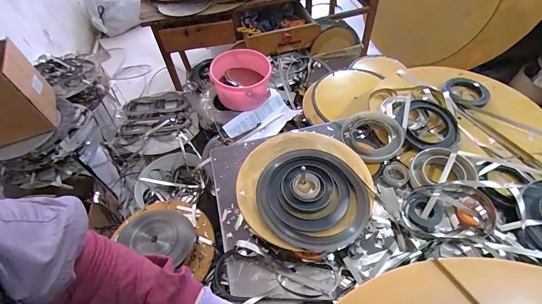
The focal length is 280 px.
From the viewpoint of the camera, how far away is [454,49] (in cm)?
175.7

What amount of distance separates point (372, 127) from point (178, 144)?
0.793 meters

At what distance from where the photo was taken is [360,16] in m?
1.520

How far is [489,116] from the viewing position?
77.8cm

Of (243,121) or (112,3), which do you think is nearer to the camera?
(243,121)

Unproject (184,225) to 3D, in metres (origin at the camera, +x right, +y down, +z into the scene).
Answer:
(-0.284, 0.242, 0.932)

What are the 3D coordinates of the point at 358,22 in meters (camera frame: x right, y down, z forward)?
(0.480, -0.712, 1.552)

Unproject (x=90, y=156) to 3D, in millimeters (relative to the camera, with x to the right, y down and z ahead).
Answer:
(-791, 18, 1242)

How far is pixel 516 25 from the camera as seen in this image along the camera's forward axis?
1.526 meters

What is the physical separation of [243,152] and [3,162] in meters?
0.988

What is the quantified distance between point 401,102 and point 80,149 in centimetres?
121.4

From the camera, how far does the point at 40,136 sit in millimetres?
1059

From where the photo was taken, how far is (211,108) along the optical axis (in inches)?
41.63

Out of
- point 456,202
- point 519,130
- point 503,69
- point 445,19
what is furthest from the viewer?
point 503,69

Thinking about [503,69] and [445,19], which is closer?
[445,19]

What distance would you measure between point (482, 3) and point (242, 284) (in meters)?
1.966

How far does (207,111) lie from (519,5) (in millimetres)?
1717

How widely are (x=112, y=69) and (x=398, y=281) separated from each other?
218.1cm

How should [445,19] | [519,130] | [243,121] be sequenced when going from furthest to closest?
[445,19] → [243,121] → [519,130]

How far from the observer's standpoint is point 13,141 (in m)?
1.009

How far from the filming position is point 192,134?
1.195m

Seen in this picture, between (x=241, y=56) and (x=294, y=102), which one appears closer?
(x=241, y=56)

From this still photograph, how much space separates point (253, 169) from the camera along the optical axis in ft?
2.091
